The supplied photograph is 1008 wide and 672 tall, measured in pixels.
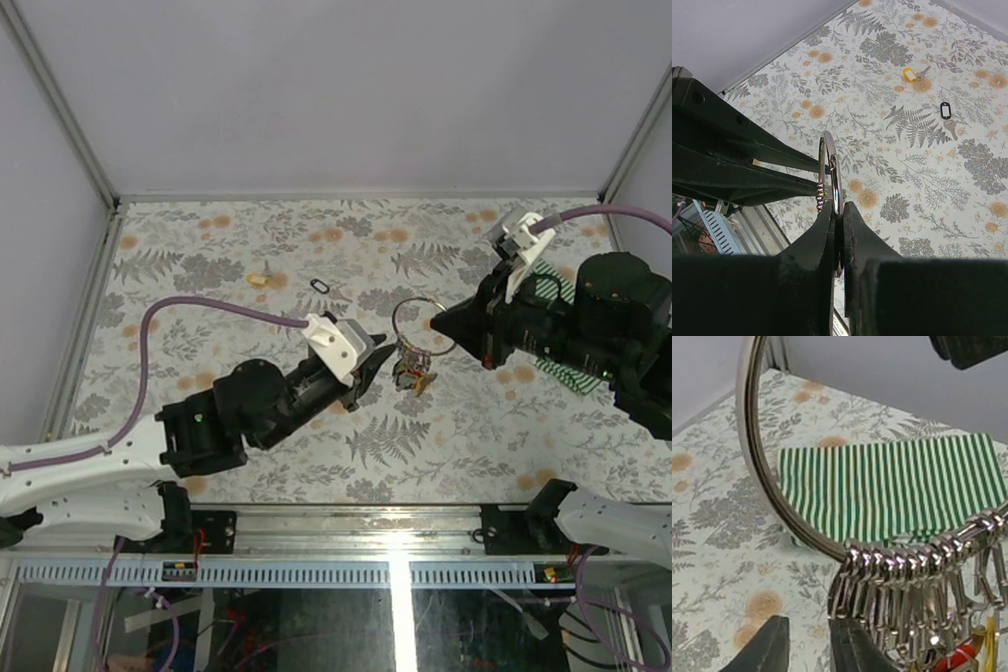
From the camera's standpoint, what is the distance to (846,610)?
14.4cm

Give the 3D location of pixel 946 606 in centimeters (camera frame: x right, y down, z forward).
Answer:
(2.9, 2.8, 14.8)

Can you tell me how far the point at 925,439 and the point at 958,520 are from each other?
0.17 metres

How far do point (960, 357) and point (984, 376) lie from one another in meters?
0.68

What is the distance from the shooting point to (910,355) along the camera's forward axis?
0.83 metres

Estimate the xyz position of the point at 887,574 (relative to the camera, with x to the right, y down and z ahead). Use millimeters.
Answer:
(12, 18, 138)

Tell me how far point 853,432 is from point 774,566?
262mm

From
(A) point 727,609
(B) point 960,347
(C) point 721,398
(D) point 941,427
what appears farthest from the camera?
(C) point 721,398

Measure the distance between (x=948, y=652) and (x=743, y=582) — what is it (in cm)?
47.3

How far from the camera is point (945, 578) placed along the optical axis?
14.5cm

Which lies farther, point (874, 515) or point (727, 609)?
point (874, 515)

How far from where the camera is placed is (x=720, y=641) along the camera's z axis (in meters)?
0.55

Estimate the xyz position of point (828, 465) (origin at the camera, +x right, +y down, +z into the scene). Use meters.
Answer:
(-0.016, -0.049, 0.724)

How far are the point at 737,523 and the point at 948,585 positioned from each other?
55.0 centimetres

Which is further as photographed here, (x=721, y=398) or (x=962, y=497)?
(x=721, y=398)

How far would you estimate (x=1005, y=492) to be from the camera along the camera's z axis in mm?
648

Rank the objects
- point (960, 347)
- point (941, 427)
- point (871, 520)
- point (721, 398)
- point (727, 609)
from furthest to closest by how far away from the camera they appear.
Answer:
point (721, 398)
point (941, 427)
point (871, 520)
point (727, 609)
point (960, 347)

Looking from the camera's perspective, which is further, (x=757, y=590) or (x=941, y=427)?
(x=941, y=427)

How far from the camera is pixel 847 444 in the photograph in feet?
2.55

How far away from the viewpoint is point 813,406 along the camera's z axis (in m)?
0.86

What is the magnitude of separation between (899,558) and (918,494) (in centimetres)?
53.3

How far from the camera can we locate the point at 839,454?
74.4 cm

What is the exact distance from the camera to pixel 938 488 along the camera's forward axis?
0.67 metres
